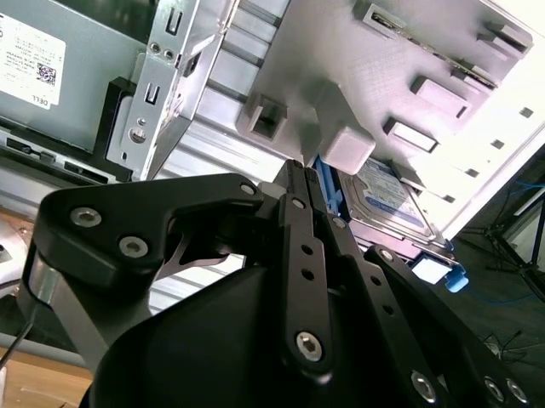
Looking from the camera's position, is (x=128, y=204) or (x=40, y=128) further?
(x=40, y=128)

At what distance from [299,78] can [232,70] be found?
2.61 inches

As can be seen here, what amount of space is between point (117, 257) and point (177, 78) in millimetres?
138

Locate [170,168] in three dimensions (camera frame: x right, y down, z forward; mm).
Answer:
(-118, -39, 394)

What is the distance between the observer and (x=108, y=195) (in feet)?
0.28

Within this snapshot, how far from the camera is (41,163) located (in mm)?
204

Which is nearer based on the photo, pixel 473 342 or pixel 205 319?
pixel 205 319

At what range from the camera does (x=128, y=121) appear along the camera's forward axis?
185 mm

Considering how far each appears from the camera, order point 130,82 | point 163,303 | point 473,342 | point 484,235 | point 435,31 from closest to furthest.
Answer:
point 473,342 < point 130,82 < point 435,31 < point 163,303 < point 484,235

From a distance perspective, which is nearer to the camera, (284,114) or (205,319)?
(205,319)

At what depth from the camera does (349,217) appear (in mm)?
236

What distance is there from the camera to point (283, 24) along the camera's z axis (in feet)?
1.00

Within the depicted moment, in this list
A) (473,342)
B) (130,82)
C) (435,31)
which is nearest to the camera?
(473,342)

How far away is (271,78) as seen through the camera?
0.33m

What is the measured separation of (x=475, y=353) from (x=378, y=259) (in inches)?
1.54

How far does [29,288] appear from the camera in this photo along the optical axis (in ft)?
0.27

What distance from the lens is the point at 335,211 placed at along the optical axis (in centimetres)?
24.8

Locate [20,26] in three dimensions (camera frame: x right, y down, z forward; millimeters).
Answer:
(-130, -91, 174)

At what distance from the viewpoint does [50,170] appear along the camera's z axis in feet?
0.68

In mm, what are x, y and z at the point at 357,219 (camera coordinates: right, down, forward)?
(60, 12, 238)

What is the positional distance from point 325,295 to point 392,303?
0.02 meters
